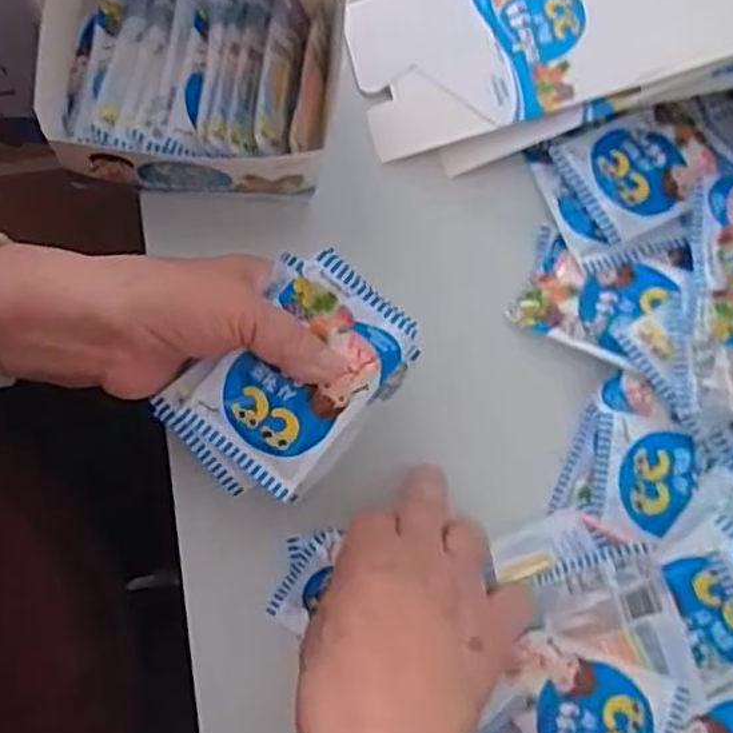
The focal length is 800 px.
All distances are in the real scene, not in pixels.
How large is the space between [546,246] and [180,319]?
23.4cm

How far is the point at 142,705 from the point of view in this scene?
0.445 metres

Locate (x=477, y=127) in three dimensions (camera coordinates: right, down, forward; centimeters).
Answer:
(5.8, -13.7, 47.4)

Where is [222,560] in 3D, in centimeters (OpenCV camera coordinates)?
(-9.1, 11.6, 47.8)

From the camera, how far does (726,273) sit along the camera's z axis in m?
0.464

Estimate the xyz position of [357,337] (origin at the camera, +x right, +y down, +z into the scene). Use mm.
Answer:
(-8, -14, 379)

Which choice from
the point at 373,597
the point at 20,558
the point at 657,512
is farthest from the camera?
the point at 657,512

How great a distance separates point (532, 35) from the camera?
47.0 cm

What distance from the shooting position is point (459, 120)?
47.4cm

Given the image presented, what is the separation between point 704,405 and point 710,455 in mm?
27

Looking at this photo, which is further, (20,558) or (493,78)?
(493,78)

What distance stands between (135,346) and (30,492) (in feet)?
0.448

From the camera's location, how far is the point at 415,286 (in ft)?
1.581

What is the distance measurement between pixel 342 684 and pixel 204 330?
15.2cm

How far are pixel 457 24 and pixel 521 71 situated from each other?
47 millimetres

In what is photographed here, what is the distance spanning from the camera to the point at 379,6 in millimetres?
486

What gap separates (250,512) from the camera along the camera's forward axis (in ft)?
1.593

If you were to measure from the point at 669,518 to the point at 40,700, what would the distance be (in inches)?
12.86

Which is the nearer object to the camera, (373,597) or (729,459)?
(373,597)

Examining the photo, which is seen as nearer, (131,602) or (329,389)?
(329,389)

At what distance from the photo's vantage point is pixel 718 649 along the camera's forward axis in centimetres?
44.8

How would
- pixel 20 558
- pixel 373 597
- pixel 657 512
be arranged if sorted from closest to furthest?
pixel 373 597 → pixel 20 558 → pixel 657 512

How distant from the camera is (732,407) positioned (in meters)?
0.452
